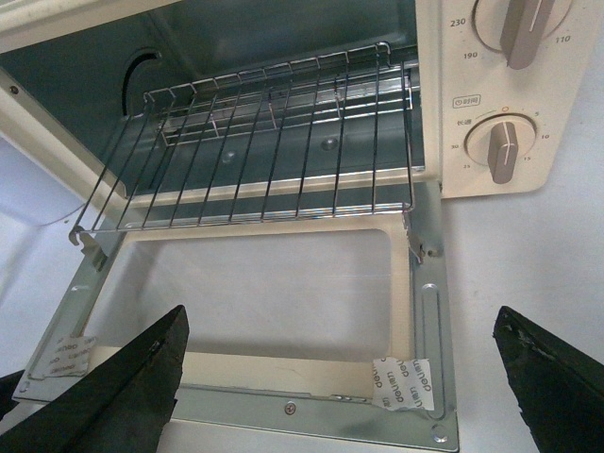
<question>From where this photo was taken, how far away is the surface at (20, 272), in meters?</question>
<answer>0.388m.</answer>
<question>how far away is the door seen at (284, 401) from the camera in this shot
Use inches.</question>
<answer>7.8in.</answer>
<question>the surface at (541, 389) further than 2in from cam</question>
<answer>Yes.</answer>
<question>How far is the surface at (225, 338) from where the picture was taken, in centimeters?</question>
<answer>27.7cm.</answer>
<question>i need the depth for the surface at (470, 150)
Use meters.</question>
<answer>0.214m.</answer>
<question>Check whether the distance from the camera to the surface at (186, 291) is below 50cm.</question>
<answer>Yes.</answer>
